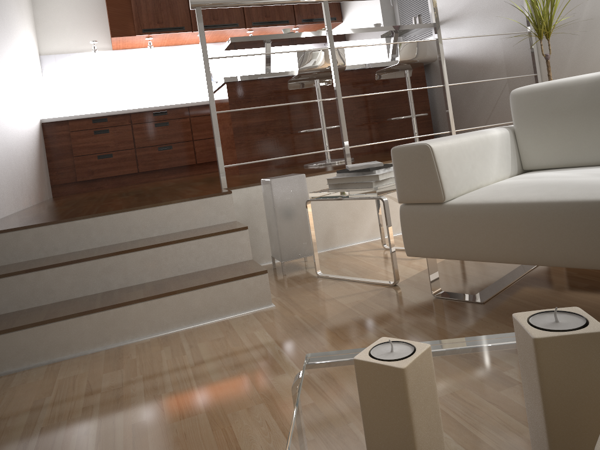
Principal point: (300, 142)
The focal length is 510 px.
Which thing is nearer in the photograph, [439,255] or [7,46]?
[439,255]

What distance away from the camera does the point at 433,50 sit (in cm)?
406

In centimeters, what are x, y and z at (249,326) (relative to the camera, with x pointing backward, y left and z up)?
(-187, 18, -67)

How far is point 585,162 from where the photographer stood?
6.26ft

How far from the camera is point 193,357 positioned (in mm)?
1662

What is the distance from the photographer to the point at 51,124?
5.23 metres

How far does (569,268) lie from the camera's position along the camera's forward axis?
200cm

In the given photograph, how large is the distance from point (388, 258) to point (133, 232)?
1.24m

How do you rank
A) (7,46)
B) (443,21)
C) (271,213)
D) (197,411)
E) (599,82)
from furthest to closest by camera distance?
(443,21)
(7,46)
(271,213)
(599,82)
(197,411)

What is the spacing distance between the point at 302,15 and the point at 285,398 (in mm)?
5323

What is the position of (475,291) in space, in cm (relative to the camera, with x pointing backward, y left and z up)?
(-190, -65, -55)

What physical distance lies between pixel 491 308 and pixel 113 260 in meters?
1.46

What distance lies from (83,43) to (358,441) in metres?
6.10

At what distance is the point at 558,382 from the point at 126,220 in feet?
7.15

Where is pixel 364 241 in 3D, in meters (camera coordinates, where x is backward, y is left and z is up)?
(-3.03, -0.38, -0.58)

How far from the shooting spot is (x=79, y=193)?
5.30 meters

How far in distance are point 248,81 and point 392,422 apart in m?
3.74

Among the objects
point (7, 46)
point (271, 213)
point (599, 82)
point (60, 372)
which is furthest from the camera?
point (7, 46)

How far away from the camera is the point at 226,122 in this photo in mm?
4308

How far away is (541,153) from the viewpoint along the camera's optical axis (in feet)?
6.62

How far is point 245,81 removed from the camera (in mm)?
4158

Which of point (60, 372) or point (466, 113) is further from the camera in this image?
point (466, 113)
